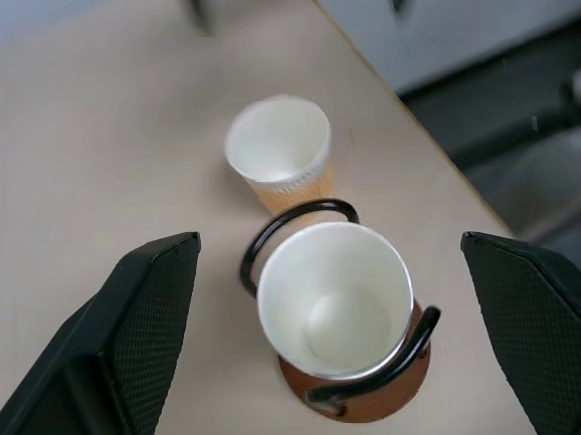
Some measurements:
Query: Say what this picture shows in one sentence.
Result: Two cups stand on a pale surface, the nearer one in a holder with curved black arms and a round brown base, between two dark gripper fingers.
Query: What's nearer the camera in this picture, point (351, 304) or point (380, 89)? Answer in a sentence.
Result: I'd say point (351, 304).
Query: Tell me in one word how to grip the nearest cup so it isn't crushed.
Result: Gently
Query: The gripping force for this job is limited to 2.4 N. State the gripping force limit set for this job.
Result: The gripping force limit is 2.4 N.
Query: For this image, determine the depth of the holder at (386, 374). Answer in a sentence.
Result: It's roughly 6.6 inches from the lens.
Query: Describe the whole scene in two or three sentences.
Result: A white cup sits in a holder with curved black arms and a round brown base on a pale surface, and a second cup with a tan outside stands just behind it. Dark gripper fingers with textured pads reach in from the left and right. The background at the top right is grey and dark and out of focus.
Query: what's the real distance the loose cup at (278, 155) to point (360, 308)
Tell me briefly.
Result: Approximately 5.4 inches.
